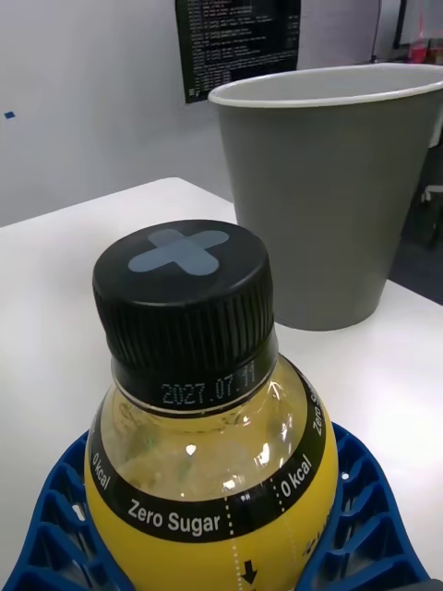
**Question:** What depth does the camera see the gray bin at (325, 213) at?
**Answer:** 30 cm.

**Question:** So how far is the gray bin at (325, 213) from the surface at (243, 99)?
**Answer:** 17 cm.

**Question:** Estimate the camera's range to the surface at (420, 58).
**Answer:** 184 cm.

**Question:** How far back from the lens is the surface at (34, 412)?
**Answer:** 34 cm.

